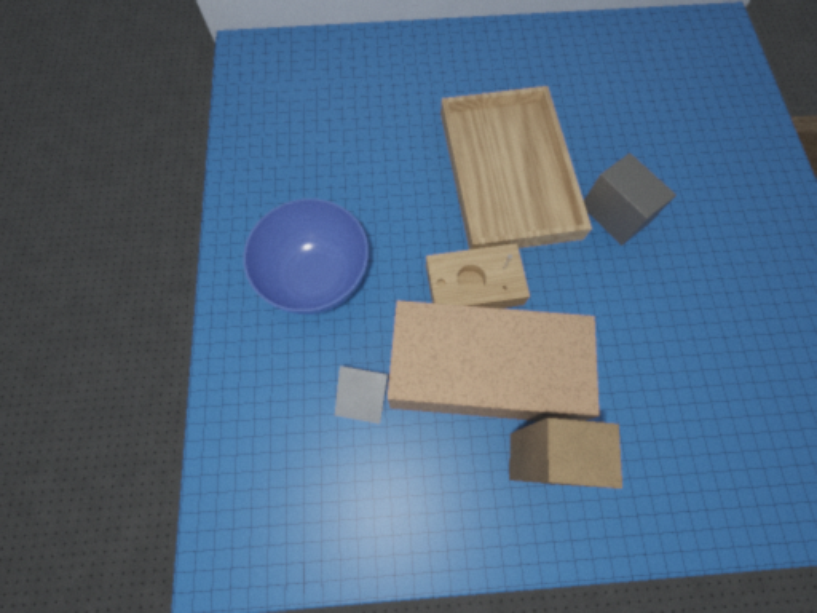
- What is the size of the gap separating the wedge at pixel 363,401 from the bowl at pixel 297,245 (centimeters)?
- ~7.0 cm
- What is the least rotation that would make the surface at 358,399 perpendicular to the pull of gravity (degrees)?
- ~38 deg
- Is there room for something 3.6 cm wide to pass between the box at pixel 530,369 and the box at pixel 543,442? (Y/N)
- N
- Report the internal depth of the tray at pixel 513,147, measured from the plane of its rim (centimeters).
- ~2.4 cm
